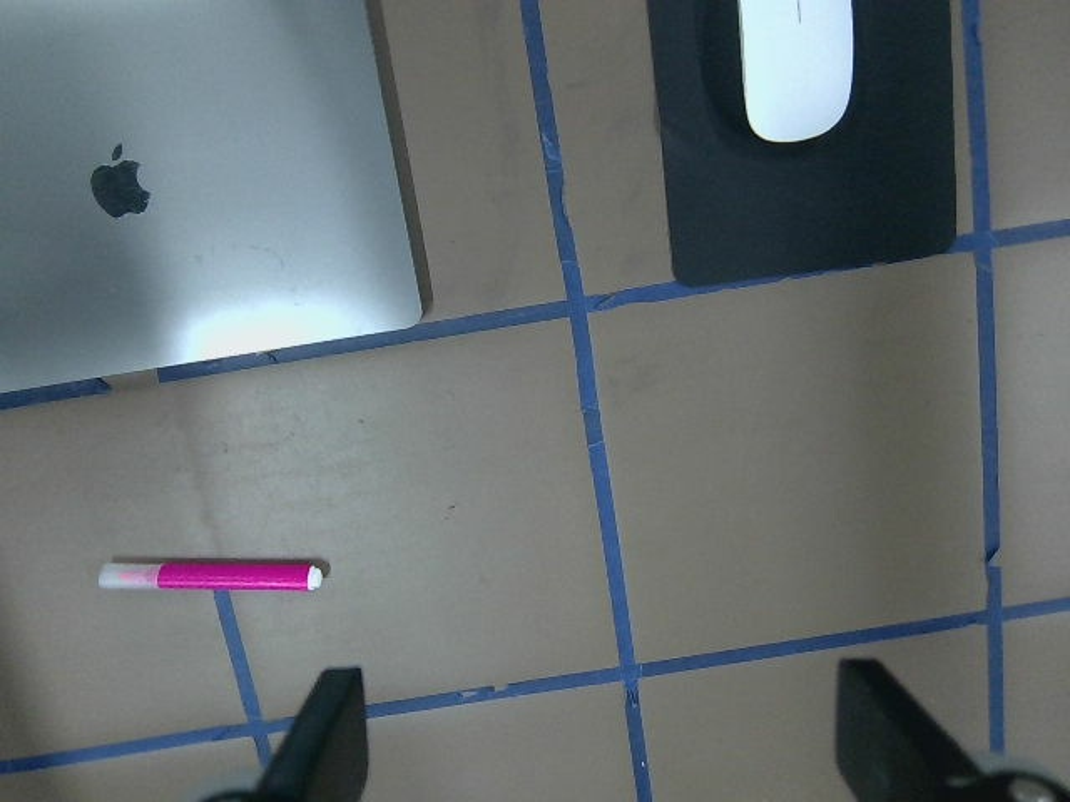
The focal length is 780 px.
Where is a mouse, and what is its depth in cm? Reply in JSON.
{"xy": [796, 42], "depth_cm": 40.2}
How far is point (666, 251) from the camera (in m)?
0.45
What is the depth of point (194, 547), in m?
0.48
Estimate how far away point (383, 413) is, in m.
0.47
